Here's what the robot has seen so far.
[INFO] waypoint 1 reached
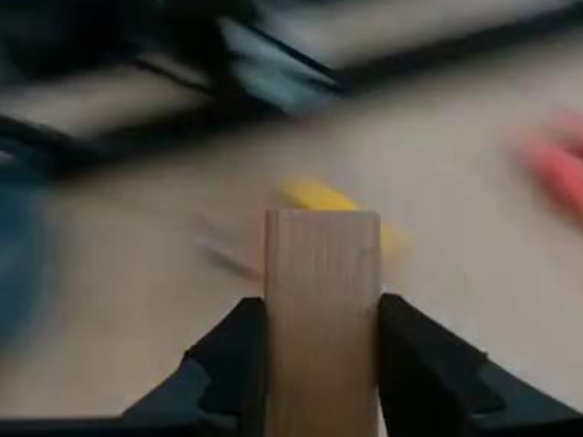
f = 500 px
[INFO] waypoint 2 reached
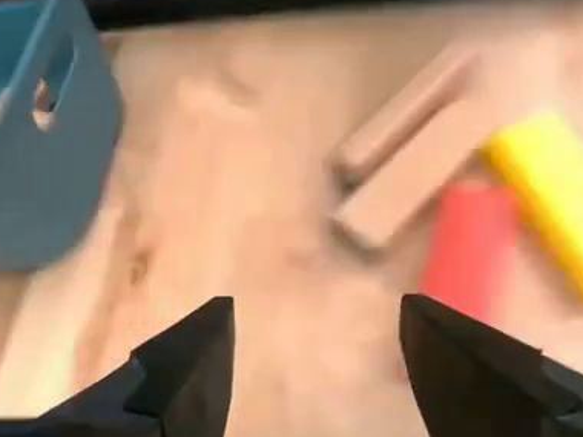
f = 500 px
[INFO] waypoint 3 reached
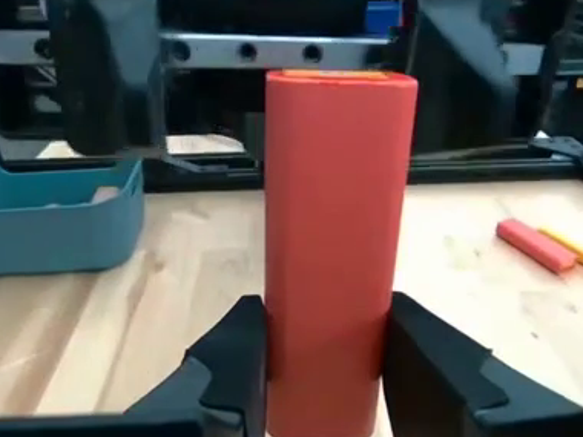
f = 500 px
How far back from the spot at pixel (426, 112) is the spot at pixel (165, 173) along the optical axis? approximately 48.4 centimetres
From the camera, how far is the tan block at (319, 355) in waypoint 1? approximately 9.5 centimetres
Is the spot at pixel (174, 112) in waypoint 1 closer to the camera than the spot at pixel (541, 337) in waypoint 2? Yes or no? no
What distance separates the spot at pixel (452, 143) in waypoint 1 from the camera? approximately 38.8 centimetres
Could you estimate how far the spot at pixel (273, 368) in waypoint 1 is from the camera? approximately 9.4 centimetres
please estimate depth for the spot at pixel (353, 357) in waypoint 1 approximately 9.5 centimetres
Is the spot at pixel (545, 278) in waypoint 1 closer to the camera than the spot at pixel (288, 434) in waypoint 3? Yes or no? no
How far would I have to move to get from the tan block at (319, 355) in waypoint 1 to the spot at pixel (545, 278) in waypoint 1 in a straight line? approximately 23.6 centimetres
